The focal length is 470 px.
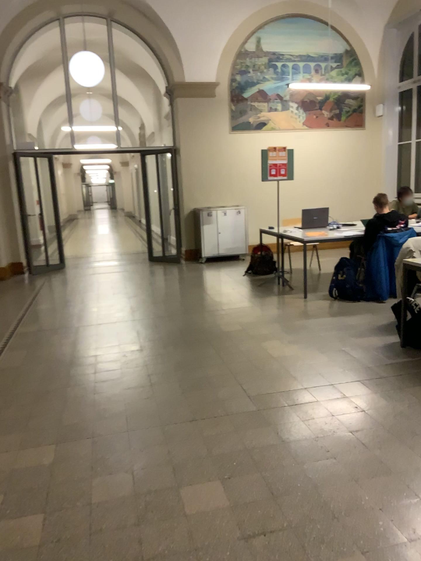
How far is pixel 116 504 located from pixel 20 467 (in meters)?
0.66

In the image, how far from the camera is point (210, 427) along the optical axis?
271cm

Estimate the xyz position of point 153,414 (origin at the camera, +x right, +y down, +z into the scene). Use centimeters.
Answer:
(-35, 86, 290)

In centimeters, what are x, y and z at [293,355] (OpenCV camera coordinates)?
(68, 65, 378)

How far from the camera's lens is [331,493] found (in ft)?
6.83

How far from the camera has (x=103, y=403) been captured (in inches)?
121

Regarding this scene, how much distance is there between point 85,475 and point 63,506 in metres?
0.22

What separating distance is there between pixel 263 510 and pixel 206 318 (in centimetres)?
293

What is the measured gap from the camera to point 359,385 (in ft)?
10.3

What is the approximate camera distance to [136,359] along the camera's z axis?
12.6 ft

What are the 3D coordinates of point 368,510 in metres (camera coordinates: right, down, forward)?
(0.66, 0.99, 1.97)

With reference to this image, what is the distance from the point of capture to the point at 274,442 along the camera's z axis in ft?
8.25

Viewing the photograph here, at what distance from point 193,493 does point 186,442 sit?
1.42 feet

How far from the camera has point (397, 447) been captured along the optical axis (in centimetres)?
240

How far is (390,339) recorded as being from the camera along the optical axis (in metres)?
4.01

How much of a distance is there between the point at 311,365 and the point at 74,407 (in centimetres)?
172

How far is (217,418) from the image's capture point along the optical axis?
9.22ft
